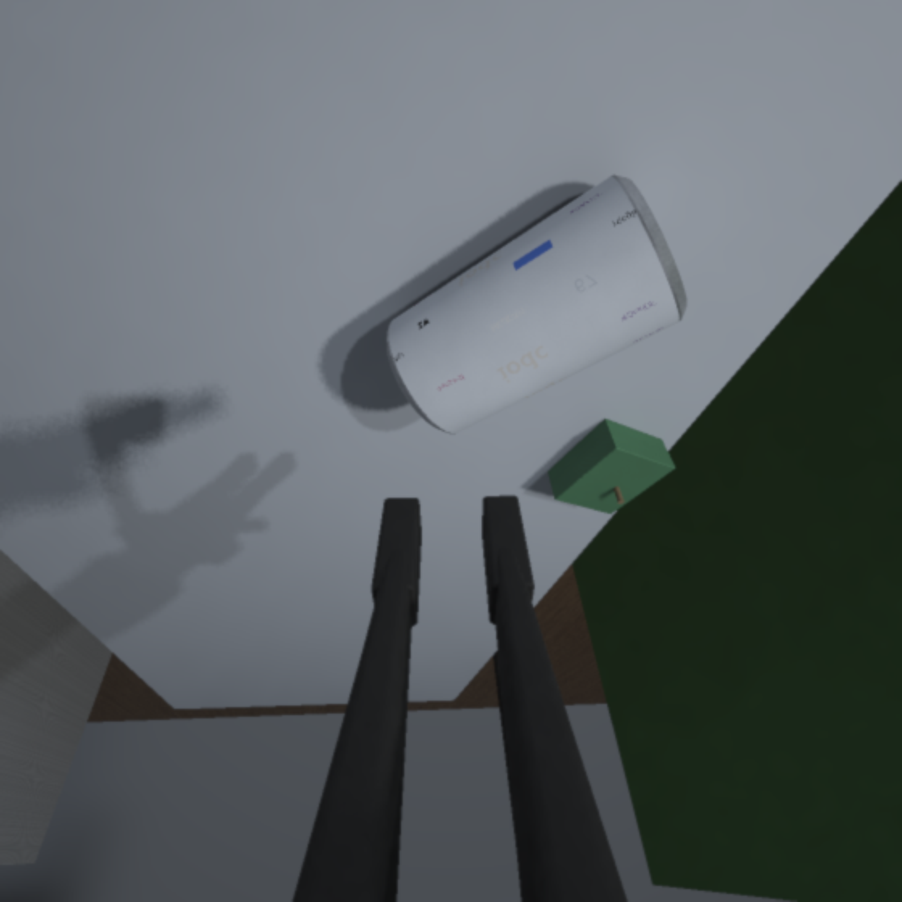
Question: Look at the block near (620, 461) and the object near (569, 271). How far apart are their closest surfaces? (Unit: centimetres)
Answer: Roughly 9.8 cm.

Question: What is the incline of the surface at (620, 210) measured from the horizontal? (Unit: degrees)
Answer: Roughly 69 deg.

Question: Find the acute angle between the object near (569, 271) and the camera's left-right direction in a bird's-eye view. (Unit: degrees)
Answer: Roughly 34 deg.

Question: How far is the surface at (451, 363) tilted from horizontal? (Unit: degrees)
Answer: Roughly 36 deg.

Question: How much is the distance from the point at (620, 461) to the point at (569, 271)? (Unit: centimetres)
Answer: Roughly 17.7 cm.

